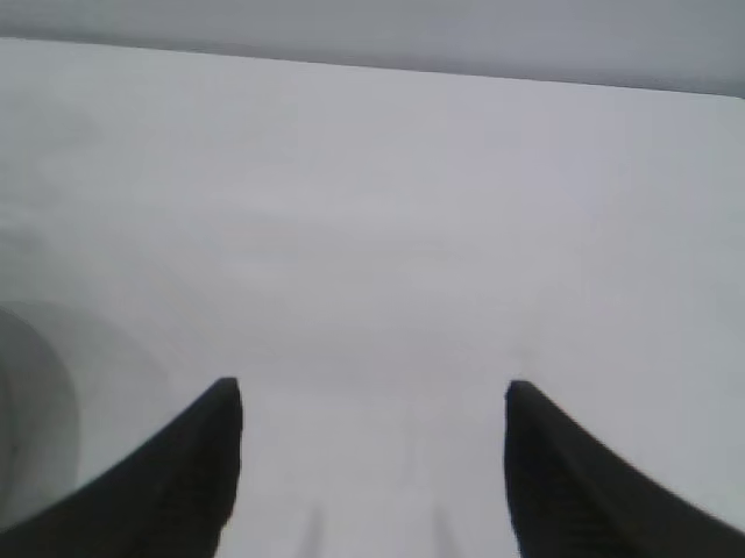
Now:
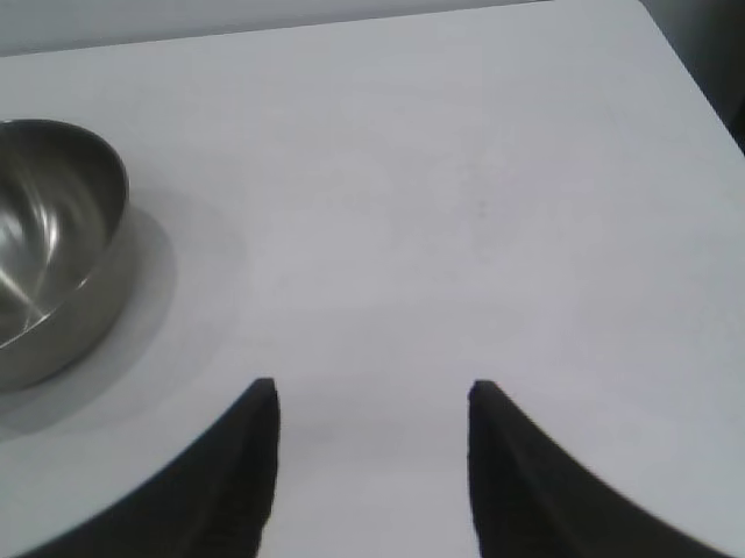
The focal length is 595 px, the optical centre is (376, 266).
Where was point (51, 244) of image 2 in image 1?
out of view
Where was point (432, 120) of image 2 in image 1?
[451, 278]
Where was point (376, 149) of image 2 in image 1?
[370, 315]
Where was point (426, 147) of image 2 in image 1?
[438, 325]
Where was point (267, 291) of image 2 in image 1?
out of view
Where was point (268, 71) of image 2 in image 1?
[246, 149]
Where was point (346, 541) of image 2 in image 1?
out of view
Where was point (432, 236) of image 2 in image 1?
[428, 497]
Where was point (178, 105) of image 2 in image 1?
[118, 185]
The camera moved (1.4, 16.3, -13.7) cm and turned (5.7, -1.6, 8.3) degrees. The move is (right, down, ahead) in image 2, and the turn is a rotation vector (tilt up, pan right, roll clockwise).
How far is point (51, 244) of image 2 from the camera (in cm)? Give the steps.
In image 1: out of view, so can't triangulate
Estimated depth ~ 44.5 cm
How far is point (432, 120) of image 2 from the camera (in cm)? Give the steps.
In image 1: (451, 278)
Lens distortion: small
Without the rotation = (451, 278) rotated by (-5.7, 1.6, -8.3) degrees = (474, 325)
Disparity in y = 325 - 120 = 205 px
Pixels from centre = 325 - 266 = 59 px
Depth = (focal length * move down - pixels from centre * move ahead) / disparity = (595 * 16.3 - 59 * (-13.7)) / 205 = (9698.5 - (-808.3)) / 205 = 10506.8 / 205 = 51.3 cm
